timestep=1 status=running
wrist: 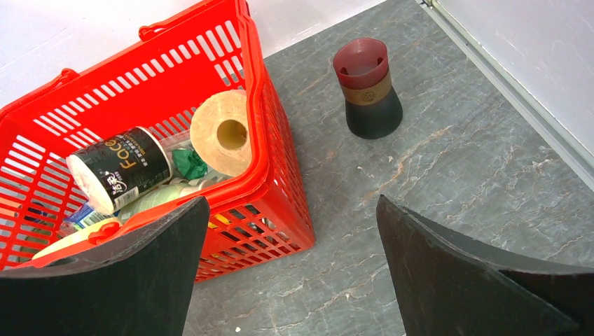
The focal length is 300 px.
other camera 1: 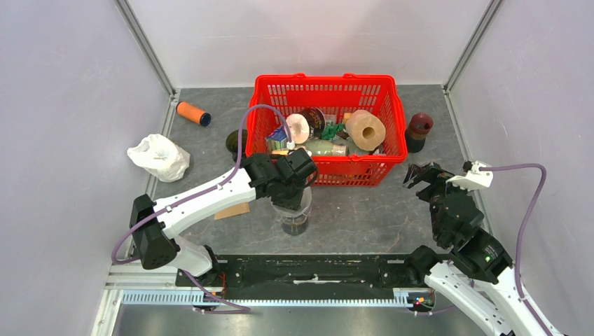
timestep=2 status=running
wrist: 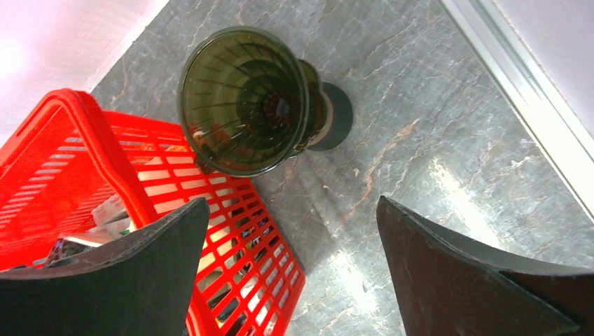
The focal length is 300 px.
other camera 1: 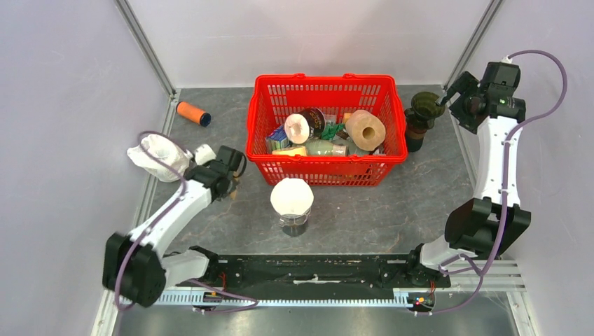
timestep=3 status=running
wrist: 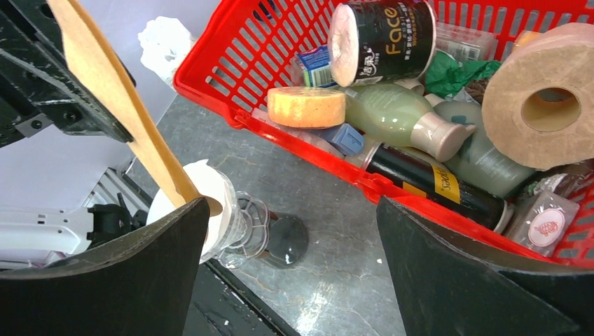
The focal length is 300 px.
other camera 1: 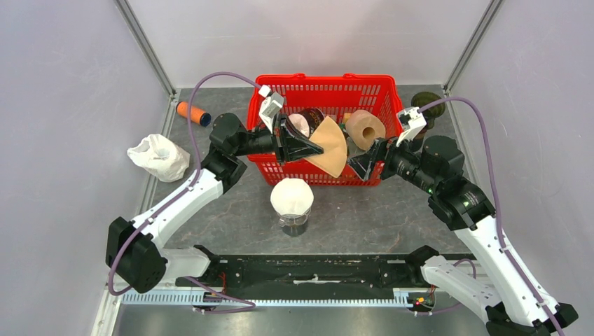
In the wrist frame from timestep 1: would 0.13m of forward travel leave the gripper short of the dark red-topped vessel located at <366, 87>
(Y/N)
Y

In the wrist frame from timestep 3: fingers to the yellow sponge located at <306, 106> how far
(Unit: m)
0.236m

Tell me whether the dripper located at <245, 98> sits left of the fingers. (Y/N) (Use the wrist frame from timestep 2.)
Y

